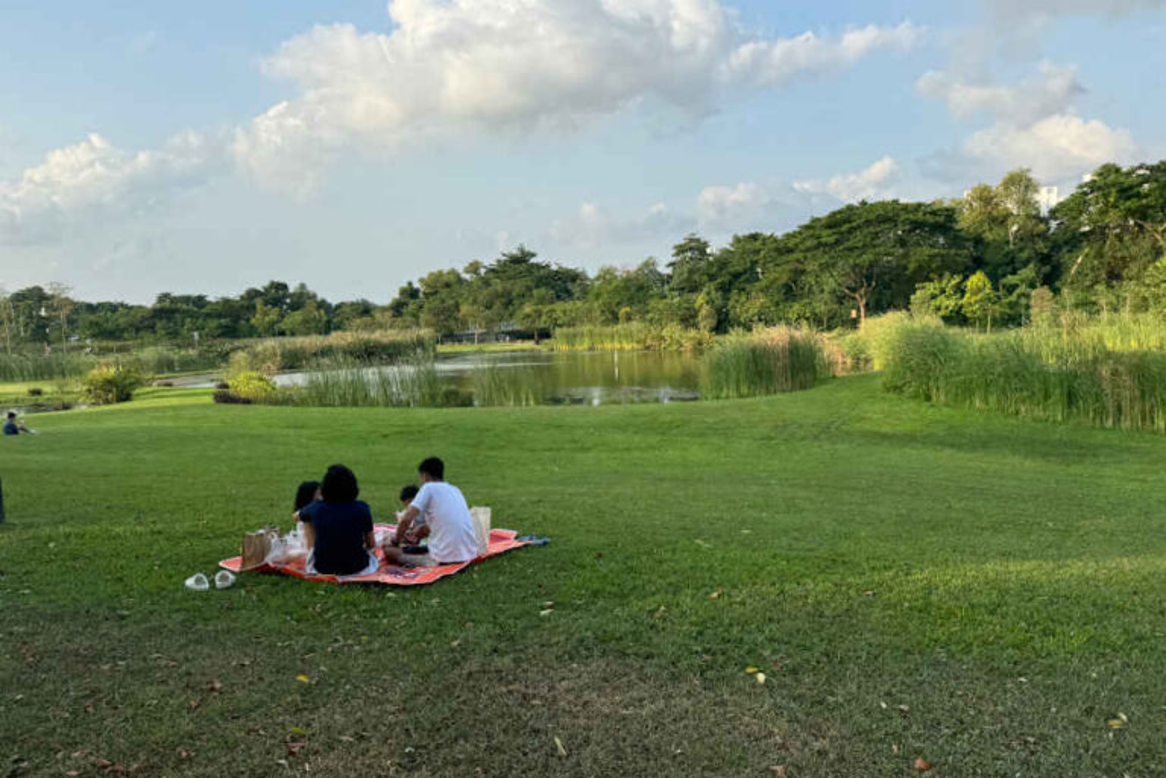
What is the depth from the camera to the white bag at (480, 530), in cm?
593.8
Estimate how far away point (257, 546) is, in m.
5.367
